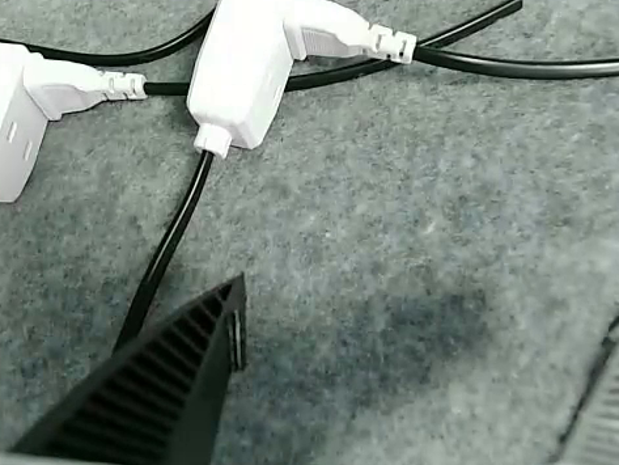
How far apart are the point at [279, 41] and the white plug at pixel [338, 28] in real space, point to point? Close to 18 mm.
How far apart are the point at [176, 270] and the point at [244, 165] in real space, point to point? Close to 40 mm.
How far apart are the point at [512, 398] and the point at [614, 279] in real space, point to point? Close to 41 mm.
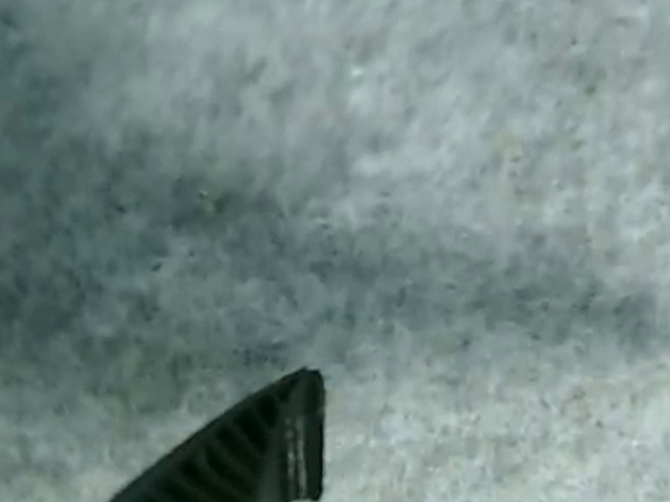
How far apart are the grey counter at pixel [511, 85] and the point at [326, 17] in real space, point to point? Close to 32 mm.
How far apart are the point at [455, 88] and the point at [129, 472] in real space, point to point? Close to 87 mm.
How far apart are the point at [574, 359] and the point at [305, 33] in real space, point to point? Close to 71 mm.
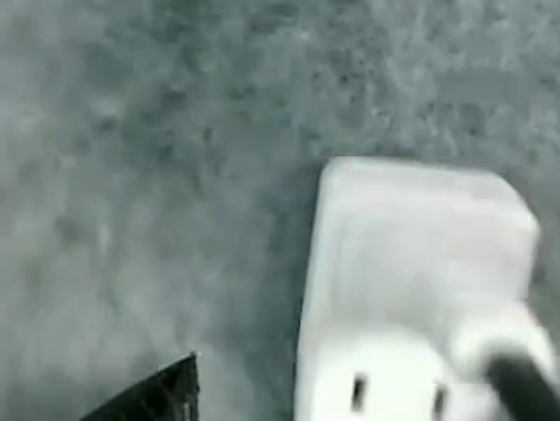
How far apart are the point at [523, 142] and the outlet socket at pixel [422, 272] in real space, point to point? Close to 29 mm.
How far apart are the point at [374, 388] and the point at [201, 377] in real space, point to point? Close to 37 mm.
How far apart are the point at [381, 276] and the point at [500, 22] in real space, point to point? Close to 41 mm.
